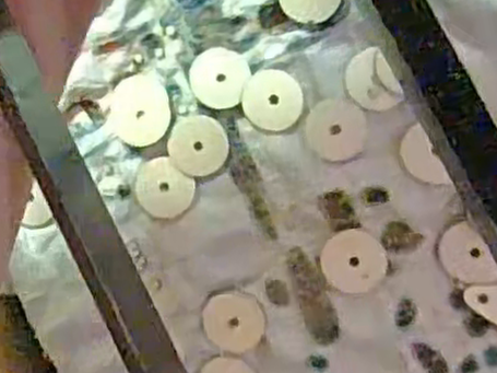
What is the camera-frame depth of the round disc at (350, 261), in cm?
39.1
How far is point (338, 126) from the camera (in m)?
0.40
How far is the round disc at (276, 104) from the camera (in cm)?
40.5
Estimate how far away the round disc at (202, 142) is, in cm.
41.1
